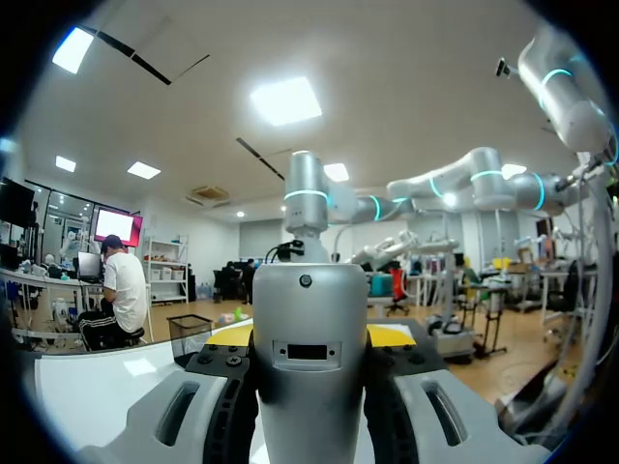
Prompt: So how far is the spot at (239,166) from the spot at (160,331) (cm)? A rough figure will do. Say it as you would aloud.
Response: two hundred eighty-eight centimetres

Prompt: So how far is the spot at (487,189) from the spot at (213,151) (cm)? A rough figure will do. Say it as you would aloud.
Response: three hundred fifteen centimetres

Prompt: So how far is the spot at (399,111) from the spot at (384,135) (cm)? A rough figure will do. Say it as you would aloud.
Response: fifty-one centimetres

